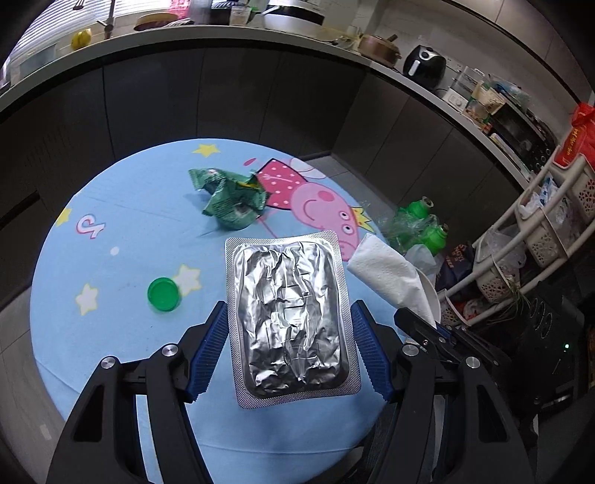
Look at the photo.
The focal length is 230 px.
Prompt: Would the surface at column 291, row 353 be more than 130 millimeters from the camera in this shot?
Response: No

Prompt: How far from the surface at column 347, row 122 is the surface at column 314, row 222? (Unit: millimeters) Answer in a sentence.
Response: From the surface at column 314, row 222 to the surface at column 347, row 122 it is 1336 millimeters.

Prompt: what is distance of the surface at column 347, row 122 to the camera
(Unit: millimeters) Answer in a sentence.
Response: Along the camera's viewing axis, the surface at column 347, row 122 is 1340 millimeters out.

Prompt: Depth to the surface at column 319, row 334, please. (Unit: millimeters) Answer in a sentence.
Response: In camera coordinates, the surface at column 319, row 334 has a depth of 109 millimeters.

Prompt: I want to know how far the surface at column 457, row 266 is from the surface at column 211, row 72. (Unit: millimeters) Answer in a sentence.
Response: A string stretched from the surface at column 457, row 266 to the surface at column 211, row 72 would measure 1282 millimeters.

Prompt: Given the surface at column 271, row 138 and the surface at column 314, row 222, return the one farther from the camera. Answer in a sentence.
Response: Of the surface at column 271, row 138 and the surface at column 314, row 222, the one with the larger depth is the surface at column 271, row 138.

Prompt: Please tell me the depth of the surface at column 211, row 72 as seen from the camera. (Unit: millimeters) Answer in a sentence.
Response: The camera depth at the surface at column 211, row 72 is 582 millimeters.

